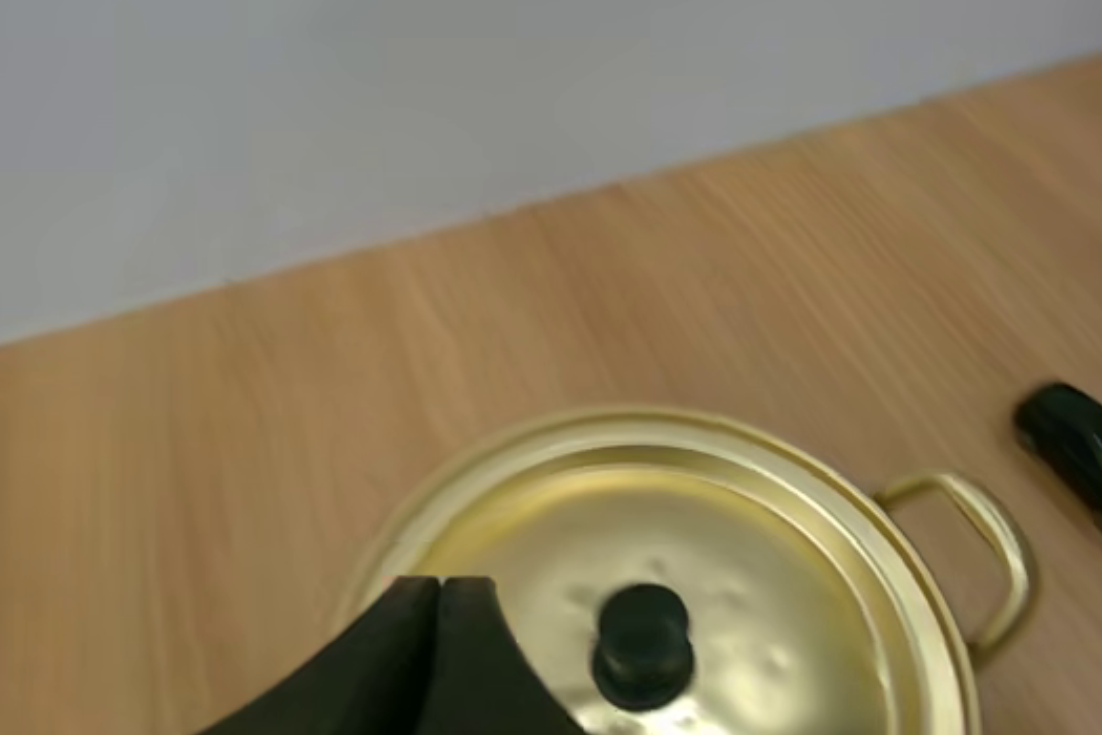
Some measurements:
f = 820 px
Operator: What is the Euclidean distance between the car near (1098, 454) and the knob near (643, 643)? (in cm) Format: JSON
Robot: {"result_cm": 21.8}
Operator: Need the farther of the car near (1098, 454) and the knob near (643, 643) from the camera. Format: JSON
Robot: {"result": "car"}
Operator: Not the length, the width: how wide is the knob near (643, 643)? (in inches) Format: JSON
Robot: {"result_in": 1.0}
